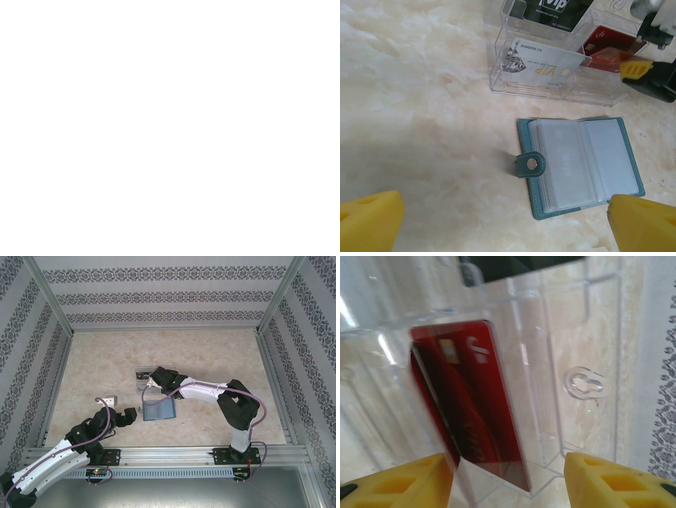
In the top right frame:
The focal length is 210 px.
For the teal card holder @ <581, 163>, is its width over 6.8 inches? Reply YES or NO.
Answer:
NO
